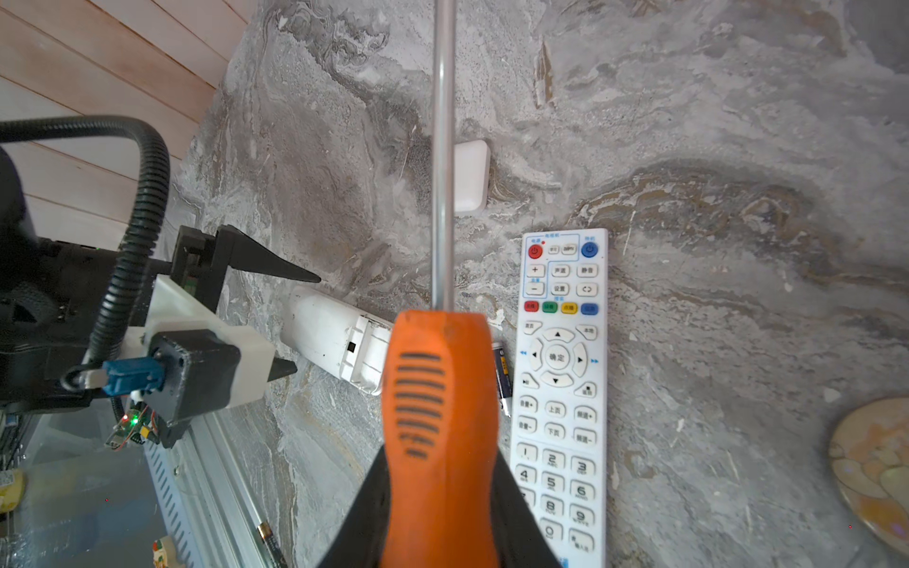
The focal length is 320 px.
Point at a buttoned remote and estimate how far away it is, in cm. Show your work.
Position in the image: (560, 393)
Opposite edges: (513, 397), (607, 398)
Apparent size = √((607 − 513)² + (398 − 397)²) = 94 px
Real size ≈ 4.9 cm
Distance = focal length × real size ÷ apparent size = 320 × 4.9 ÷ 94 = 16.7 cm
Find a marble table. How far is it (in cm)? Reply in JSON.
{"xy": [713, 123], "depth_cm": 17.9}
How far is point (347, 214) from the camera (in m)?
0.309
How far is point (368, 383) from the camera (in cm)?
25.1
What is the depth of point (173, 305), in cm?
16.8
